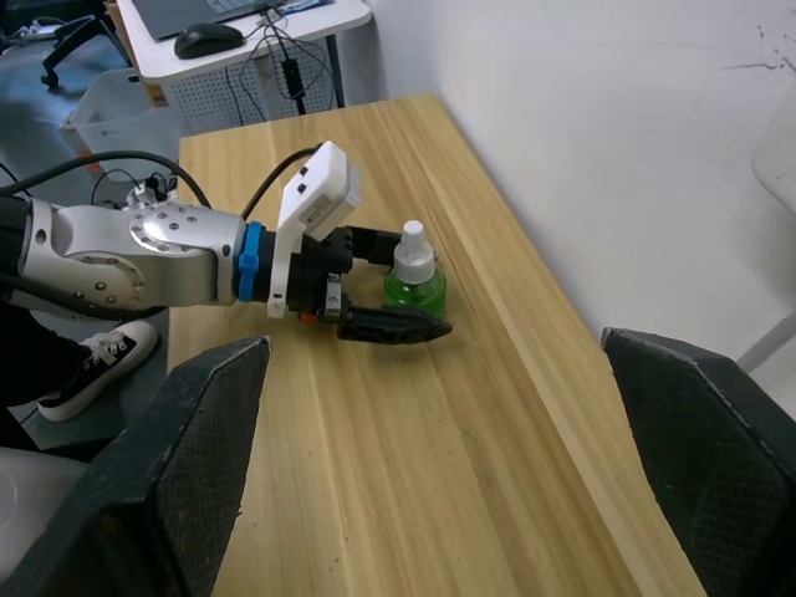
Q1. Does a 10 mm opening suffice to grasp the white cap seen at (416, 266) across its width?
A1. no

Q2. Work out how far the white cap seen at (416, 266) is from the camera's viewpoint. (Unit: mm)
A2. 349 mm, roughly.

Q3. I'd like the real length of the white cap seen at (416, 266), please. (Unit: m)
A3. Roughly 0.046 m.

